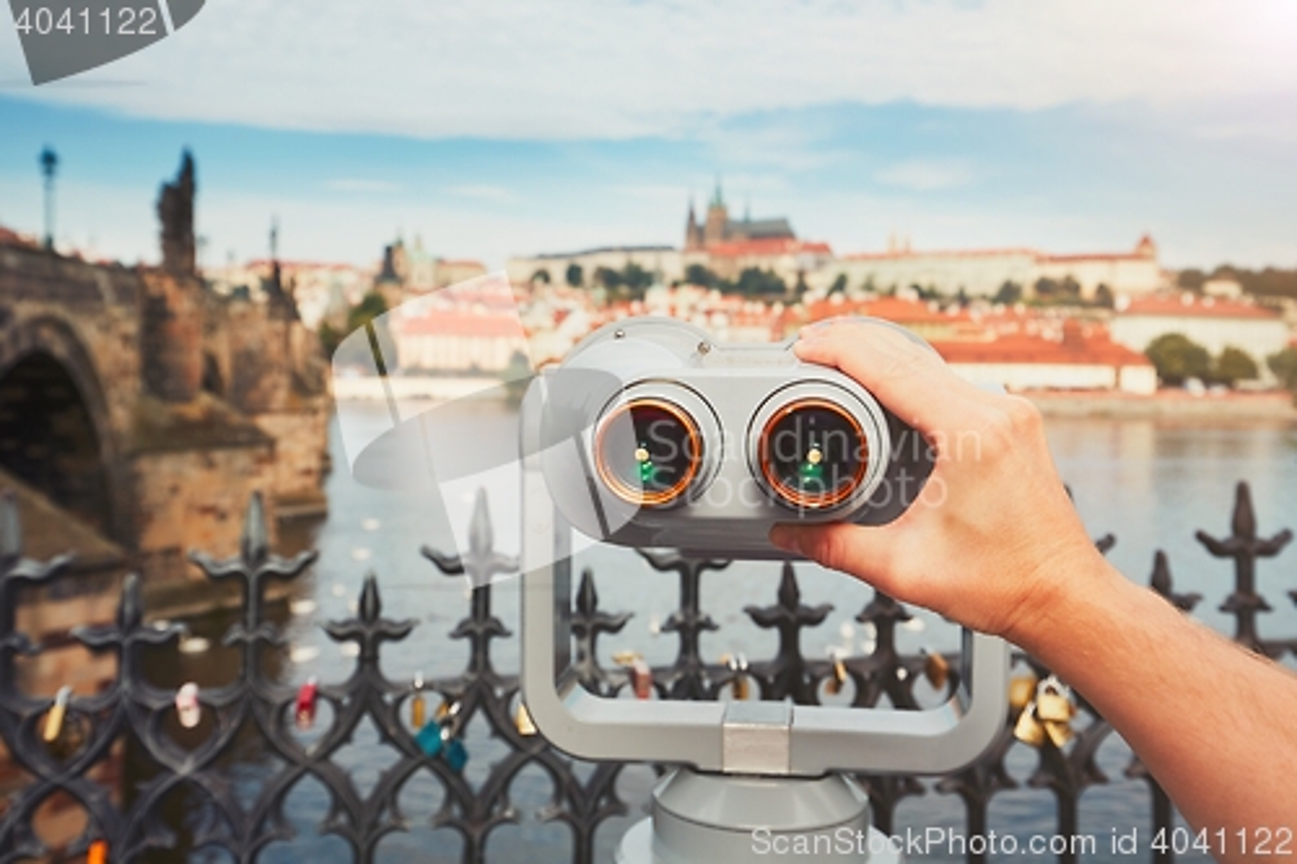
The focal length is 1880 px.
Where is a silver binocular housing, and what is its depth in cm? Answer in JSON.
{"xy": [717, 442], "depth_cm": 104.9}
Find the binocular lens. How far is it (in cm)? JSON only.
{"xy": [813, 455], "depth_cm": 104.5}
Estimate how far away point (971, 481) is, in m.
0.978
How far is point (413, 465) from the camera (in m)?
1.278
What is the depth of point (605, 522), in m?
1.096
